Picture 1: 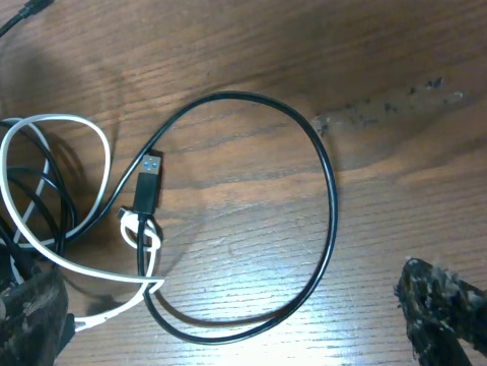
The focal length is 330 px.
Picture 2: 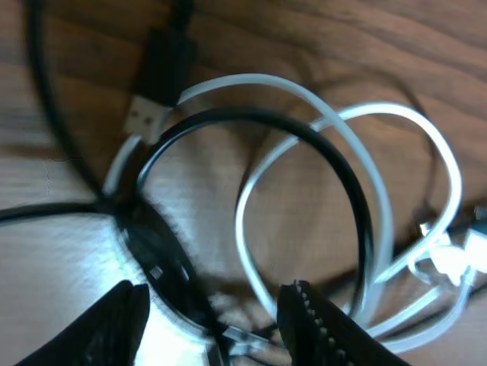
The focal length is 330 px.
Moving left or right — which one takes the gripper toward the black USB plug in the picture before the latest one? left
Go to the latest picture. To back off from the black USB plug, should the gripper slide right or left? right
